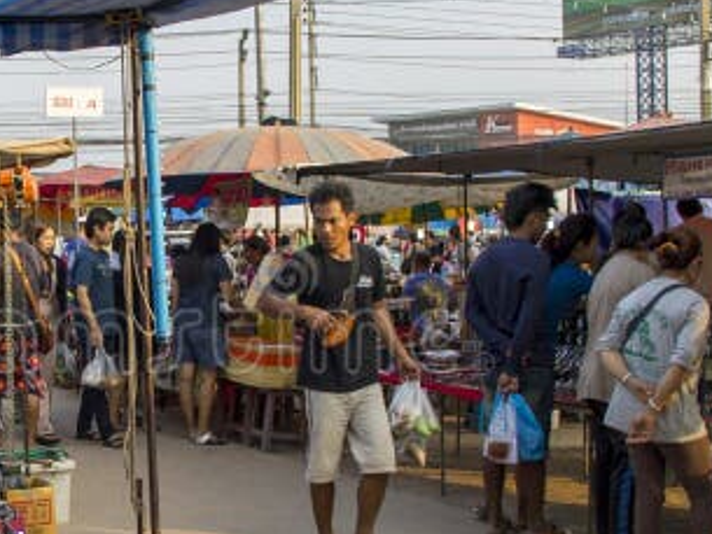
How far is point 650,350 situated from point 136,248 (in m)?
2.88

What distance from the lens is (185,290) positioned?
41.3 feet

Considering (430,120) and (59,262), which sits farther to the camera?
(430,120)

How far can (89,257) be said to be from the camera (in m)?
12.3

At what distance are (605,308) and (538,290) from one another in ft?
1.40

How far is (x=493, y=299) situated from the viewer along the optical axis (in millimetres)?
8581

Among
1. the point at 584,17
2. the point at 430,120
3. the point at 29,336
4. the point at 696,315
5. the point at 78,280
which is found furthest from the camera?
the point at 584,17

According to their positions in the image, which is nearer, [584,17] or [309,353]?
[309,353]

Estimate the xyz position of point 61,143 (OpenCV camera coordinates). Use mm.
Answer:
(-2011, -853, 9410)

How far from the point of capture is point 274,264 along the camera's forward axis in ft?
25.4

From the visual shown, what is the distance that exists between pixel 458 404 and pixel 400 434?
1124mm

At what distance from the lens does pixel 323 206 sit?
753 centimetres

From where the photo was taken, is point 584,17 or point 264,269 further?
point 584,17

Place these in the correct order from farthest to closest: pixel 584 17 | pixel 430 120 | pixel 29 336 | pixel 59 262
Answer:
1. pixel 584 17
2. pixel 430 120
3. pixel 59 262
4. pixel 29 336

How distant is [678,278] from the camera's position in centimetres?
747

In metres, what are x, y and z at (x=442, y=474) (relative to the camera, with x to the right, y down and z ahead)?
(0.61, 1.52, 10.35)

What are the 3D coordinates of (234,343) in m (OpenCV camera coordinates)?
(-1.10, 0.70, 12.61)

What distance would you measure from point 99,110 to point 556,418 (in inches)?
283

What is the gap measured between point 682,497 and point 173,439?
4.81m

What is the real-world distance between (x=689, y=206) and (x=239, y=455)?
4298 mm

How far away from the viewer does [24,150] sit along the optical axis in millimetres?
9194

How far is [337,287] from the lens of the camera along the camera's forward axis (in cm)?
749

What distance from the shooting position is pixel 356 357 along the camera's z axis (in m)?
7.48
